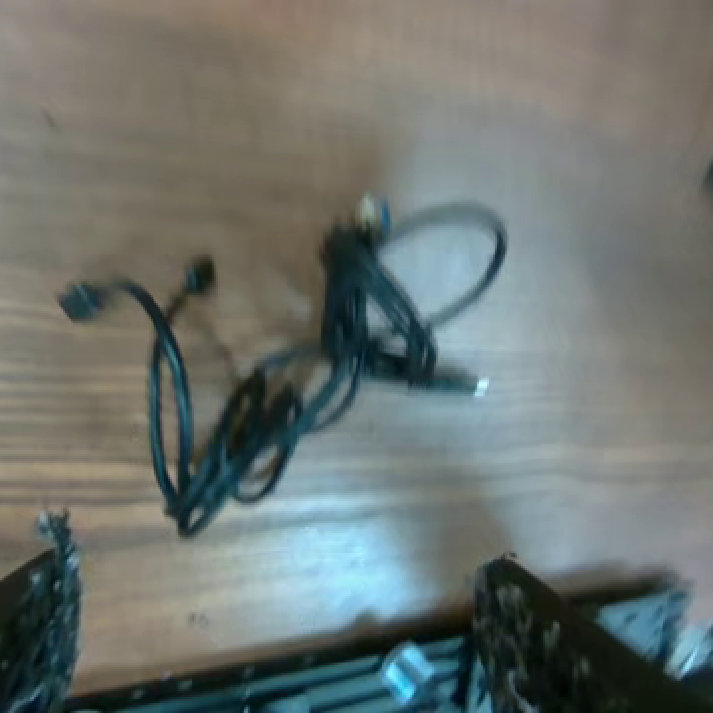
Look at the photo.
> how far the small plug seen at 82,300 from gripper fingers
It measures 23.9 cm.
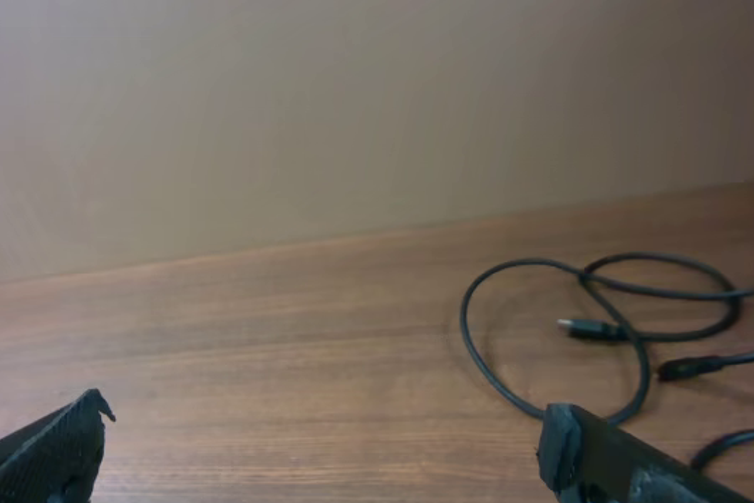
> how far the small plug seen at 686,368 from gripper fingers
It measures 32.4 cm.
